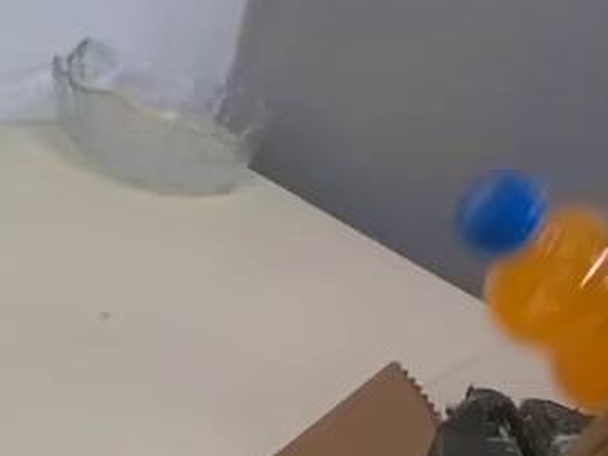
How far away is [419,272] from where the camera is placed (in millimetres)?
686

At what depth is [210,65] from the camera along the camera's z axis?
0.842 metres

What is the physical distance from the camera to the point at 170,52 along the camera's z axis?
2.625 feet

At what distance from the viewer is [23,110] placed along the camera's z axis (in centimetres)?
70.6

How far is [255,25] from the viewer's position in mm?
850

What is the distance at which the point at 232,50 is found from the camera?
0.859 metres

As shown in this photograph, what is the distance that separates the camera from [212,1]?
81.8cm

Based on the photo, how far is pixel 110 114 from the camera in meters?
0.654

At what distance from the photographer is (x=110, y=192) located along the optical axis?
0.642 m
